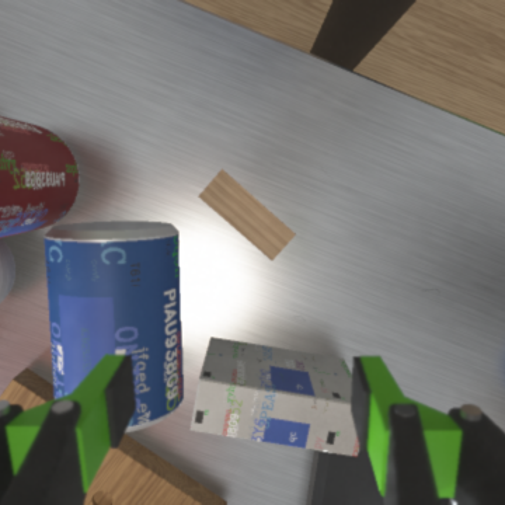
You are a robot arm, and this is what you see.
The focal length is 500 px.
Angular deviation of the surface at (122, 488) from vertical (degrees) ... 90
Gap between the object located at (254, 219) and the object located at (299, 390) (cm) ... 5.8
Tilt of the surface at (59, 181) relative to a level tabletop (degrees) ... 90
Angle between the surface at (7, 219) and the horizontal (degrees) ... 90
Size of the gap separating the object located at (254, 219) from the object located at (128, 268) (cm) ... 2.7
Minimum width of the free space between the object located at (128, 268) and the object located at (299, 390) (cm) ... 0.9
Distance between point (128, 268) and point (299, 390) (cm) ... 11.2
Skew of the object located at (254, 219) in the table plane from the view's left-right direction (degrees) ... 41
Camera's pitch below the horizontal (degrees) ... 82
